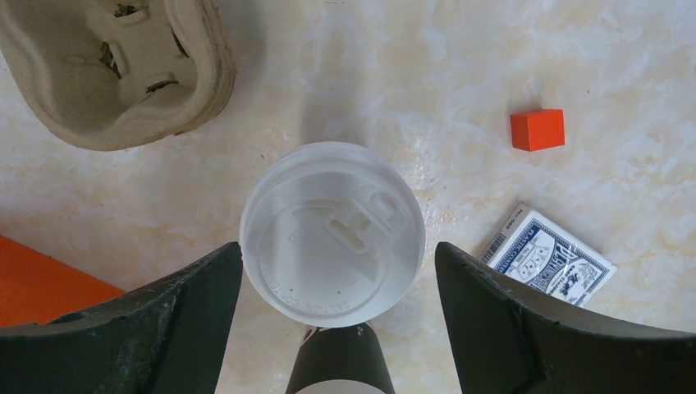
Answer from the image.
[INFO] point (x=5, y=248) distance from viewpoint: 10.6 inches
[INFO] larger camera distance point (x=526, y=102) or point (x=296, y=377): point (x=526, y=102)
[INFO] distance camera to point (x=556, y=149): 10.7 inches
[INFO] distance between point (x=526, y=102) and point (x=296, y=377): 9.9 inches
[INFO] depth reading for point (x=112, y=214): 10.8 inches
